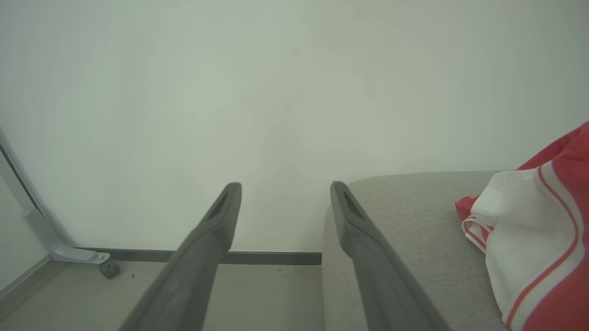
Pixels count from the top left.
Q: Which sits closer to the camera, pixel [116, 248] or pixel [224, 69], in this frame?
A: Pixel [224, 69]
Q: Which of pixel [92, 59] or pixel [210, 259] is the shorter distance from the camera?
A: Pixel [210, 259]
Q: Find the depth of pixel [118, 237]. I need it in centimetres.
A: 69.9 centimetres
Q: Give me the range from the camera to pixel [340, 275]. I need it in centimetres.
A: 31.2 centimetres
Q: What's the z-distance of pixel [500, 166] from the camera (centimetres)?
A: 48.8 centimetres
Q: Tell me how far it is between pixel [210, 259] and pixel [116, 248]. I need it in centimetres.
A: 88.3 centimetres
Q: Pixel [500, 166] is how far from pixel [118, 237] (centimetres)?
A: 107.0 centimetres
